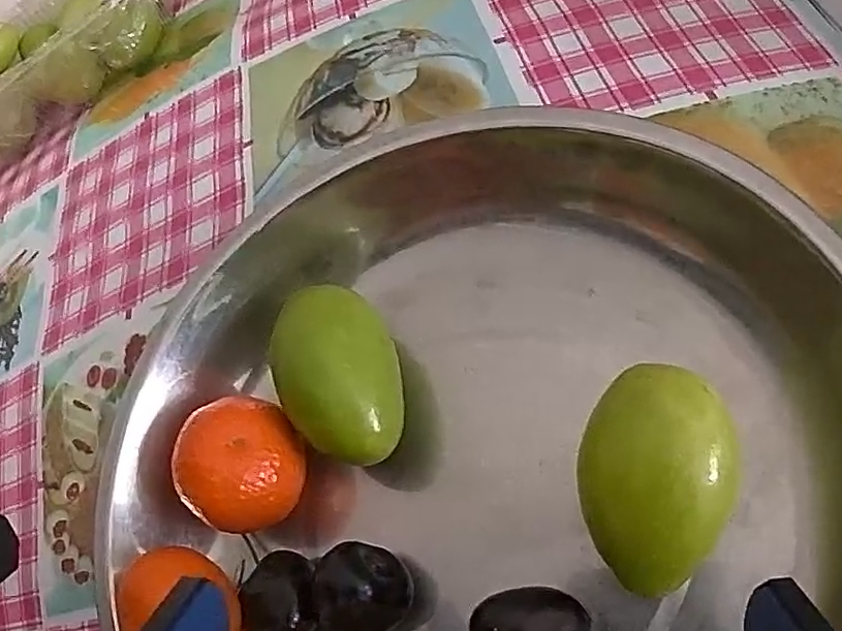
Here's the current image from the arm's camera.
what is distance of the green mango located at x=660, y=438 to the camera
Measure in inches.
Roughly 5.4 inches from the viewpoint.
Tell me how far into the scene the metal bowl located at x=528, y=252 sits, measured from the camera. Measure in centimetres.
Around 19.7 centimetres.
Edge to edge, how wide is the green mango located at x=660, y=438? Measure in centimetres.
3.9 centimetres wide.
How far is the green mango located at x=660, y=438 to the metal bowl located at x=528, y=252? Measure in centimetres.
Straight line: 8.6 centimetres.
